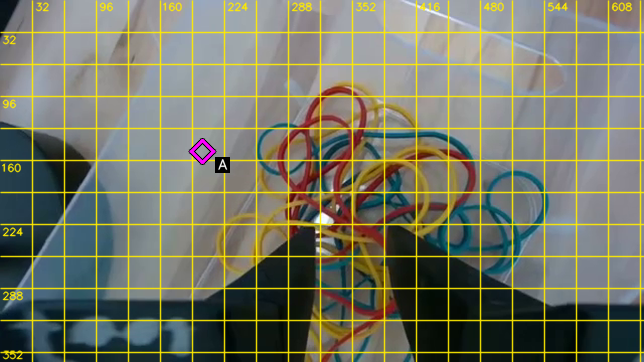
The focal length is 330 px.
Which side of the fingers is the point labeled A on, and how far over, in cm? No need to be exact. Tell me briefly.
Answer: Maybe 8 cm left.
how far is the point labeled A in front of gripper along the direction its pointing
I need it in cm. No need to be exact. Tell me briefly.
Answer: 8 cm.
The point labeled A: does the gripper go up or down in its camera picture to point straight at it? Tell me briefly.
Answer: Up, in the camera frame.
